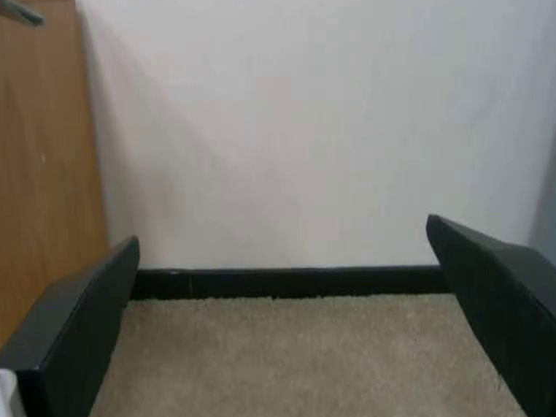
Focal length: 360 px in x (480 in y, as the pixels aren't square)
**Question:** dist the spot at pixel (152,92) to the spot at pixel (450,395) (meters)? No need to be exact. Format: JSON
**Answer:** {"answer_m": 0.62}

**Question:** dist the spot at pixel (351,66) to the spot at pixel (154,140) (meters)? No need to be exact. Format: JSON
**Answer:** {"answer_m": 0.35}

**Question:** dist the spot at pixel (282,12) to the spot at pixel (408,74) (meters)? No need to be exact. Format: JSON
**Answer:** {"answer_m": 0.23}

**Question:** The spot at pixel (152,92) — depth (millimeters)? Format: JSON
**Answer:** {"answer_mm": 586}

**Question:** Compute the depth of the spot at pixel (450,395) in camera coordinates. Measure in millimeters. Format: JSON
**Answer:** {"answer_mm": 589}

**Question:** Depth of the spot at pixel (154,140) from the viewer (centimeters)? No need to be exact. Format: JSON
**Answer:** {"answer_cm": 61}

